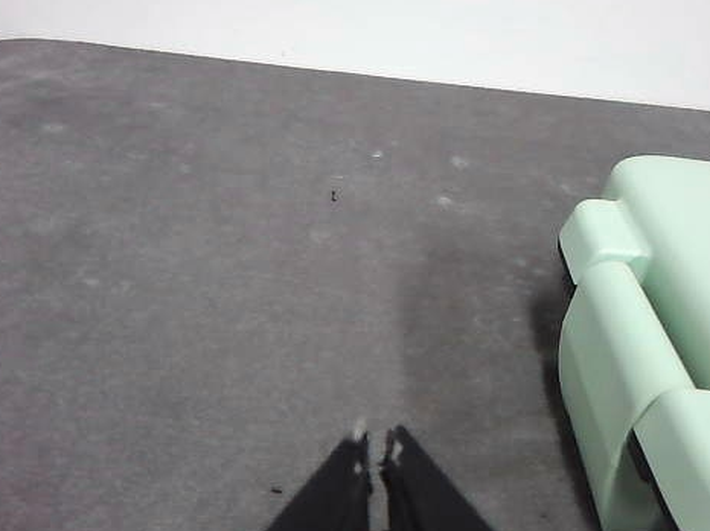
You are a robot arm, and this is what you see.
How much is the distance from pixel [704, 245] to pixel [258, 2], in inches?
20.5 inches
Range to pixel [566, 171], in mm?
532 millimeters
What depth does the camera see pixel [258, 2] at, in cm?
66.2 centimeters
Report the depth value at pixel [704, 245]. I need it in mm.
257 millimeters
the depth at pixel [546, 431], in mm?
290 millimeters
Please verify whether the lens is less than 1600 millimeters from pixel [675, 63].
Yes
